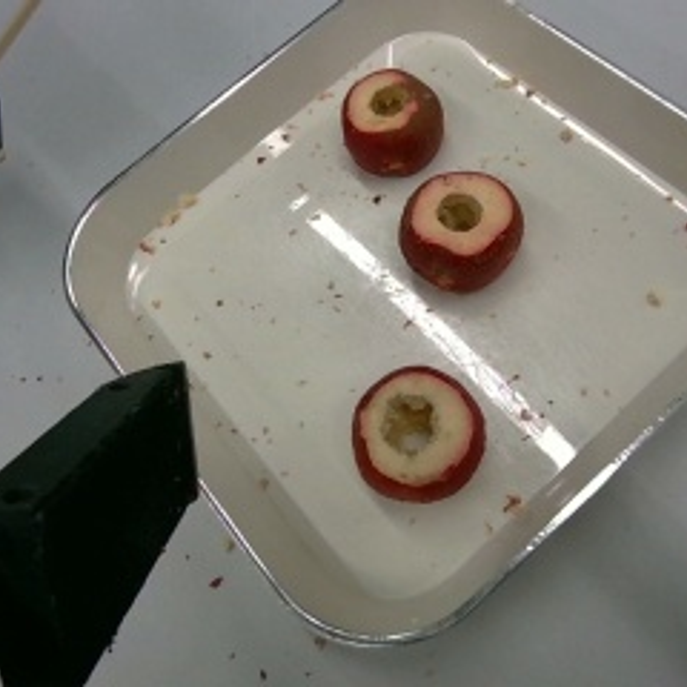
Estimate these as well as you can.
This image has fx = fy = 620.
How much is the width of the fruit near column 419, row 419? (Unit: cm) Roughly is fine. 3cm
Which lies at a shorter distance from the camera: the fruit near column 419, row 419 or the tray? The fruit
